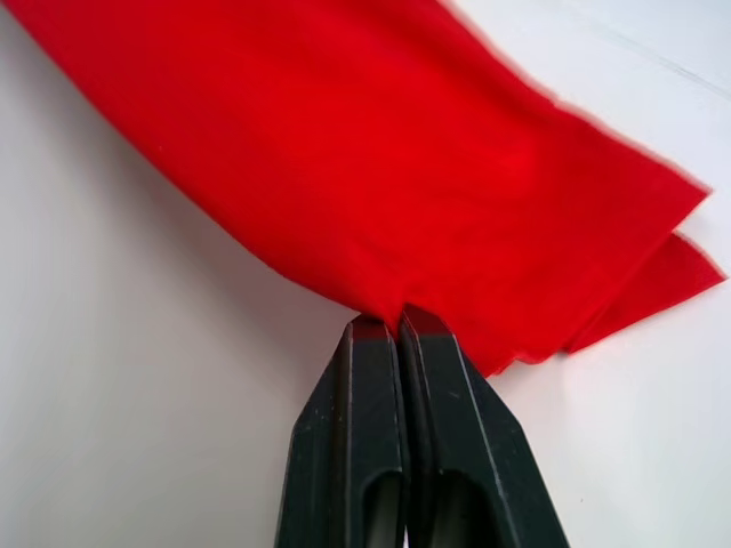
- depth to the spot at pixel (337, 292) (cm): 9
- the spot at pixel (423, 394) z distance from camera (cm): 6
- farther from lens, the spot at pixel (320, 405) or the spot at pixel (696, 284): spot at pixel (696, 284)
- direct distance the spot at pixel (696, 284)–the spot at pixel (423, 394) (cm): 15
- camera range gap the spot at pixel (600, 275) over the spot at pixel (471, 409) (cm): 8
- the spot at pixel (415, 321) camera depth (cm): 8
